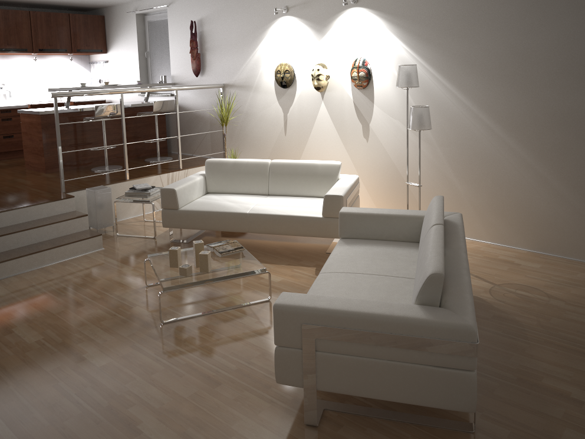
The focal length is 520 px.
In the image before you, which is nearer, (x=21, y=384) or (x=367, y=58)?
(x=21, y=384)

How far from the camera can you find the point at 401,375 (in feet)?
7.82

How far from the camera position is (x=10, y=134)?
25.1ft

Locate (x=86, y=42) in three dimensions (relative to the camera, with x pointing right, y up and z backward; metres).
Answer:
(-3.42, 2.90, -8.19)

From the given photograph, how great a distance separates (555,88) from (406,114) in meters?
1.40

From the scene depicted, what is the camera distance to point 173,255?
3827 mm

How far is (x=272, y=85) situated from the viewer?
621 cm

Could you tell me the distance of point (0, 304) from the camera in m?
3.94

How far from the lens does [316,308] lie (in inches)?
95.6

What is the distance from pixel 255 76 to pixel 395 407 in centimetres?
465

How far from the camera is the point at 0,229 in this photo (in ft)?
15.5

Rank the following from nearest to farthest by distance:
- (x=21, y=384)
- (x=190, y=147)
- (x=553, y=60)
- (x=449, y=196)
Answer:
(x=21, y=384)
(x=553, y=60)
(x=449, y=196)
(x=190, y=147)

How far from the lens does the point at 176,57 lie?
7308 mm

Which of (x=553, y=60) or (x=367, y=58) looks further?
(x=367, y=58)

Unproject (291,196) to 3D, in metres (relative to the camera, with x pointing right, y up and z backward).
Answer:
(-0.02, 0.23, -5.19)

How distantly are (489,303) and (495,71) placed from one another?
6.71 feet

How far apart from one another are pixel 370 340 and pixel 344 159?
3.60 metres

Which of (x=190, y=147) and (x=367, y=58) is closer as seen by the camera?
(x=367, y=58)

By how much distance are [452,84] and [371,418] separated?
3.23 meters

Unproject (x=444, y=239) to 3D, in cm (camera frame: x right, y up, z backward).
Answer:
(95, -12, -328)

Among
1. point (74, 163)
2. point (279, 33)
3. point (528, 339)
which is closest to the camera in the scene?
point (528, 339)

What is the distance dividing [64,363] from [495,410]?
7.71 feet

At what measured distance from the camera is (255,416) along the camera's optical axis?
8.74ft
